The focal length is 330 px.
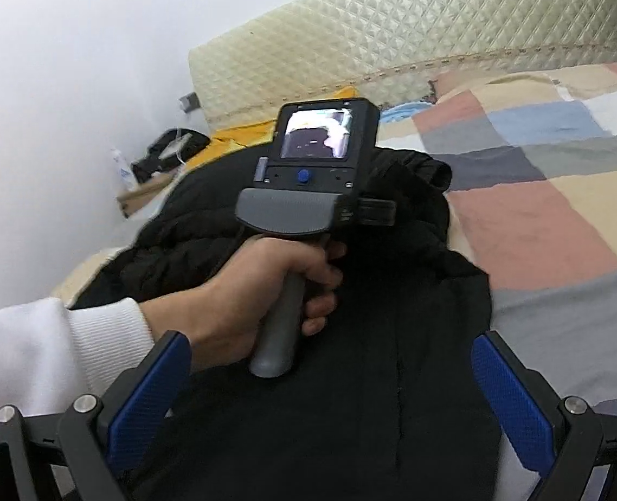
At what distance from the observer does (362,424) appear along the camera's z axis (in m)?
0.192

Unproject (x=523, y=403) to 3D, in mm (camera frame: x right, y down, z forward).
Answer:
(56, 42, 68)

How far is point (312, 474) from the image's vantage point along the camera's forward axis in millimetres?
169

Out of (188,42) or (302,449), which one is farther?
(188,42)

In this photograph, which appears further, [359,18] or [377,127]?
[359,18]

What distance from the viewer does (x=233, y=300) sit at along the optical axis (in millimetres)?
211

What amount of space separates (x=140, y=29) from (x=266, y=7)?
72.3 cm

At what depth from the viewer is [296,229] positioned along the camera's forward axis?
201mm

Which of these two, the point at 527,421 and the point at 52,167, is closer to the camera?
the point at 527,421

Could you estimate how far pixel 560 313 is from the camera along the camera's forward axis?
23.0 centimetres

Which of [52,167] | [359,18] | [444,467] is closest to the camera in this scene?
[444,467]

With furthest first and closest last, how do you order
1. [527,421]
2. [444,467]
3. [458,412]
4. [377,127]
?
[377,127], [458,412], [444,467], [527,421]

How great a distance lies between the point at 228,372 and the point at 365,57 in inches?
40.98

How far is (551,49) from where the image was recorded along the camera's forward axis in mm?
675

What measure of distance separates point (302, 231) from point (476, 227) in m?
0.283

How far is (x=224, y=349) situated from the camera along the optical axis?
0.729 feet

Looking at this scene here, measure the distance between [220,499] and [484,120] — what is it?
77.1cm

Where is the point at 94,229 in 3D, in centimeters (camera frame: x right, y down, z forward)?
(-96.2, -8.2, 126.7)

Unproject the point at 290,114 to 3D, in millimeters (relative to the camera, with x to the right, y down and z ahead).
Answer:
(-15, -103, 240)

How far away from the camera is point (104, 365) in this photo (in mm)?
164

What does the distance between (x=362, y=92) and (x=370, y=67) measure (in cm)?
9.5

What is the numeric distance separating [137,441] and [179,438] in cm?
17.7

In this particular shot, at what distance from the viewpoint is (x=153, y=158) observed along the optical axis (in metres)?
1.410
